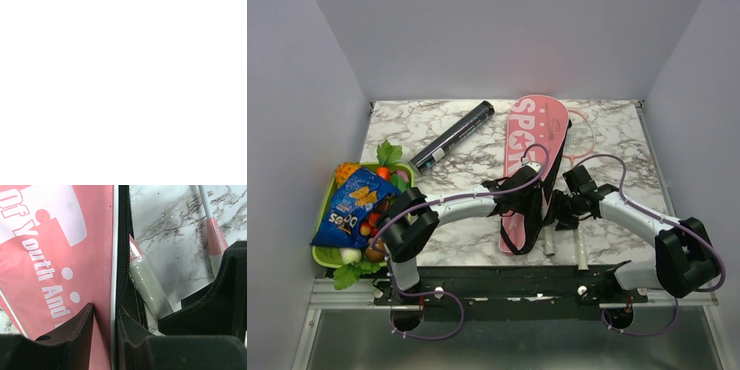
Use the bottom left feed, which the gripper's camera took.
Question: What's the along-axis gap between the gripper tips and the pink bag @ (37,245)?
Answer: About 5.3 centimeters.

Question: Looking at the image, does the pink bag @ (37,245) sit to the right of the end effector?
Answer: No.

